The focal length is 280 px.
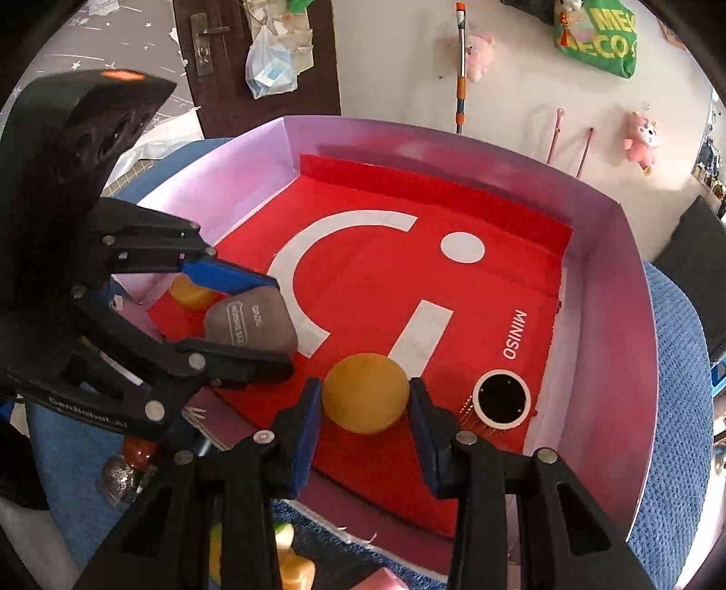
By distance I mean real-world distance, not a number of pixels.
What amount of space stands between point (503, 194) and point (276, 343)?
186mm

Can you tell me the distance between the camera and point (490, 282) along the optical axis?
0.17 m

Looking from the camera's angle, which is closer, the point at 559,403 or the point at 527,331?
the point at 559,403

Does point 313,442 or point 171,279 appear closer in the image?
point 313,442

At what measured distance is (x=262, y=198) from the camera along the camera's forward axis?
0.809 ft

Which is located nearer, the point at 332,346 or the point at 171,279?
the point at 332,346

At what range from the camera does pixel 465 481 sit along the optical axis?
0.06 m

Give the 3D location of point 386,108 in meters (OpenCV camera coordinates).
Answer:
(0.109, -1.015, 1.089)

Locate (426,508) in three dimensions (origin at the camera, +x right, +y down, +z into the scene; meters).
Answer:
(0.027, 0.085, 0.099)

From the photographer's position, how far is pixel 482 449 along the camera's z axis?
69 millimetres

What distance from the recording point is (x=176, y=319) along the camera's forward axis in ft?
0.54

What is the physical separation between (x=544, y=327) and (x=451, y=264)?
75 millimetres

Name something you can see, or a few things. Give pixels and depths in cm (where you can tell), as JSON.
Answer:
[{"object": "yellow-green toy", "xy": [290, 563]}, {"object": "gold studded cylinder", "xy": [499, 401], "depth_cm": 9.9}, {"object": "red floor", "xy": [507, 287], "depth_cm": 16.3}, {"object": "orange egg-shaped ball", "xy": [365, 392], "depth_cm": 11.3}, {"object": "red cap", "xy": [140, 451]}]

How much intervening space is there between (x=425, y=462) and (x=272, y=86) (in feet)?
3.55

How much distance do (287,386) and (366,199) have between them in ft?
0.55

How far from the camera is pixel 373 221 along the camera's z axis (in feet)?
0.69

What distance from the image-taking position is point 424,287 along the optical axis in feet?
0.56

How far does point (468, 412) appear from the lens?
4.17 inches
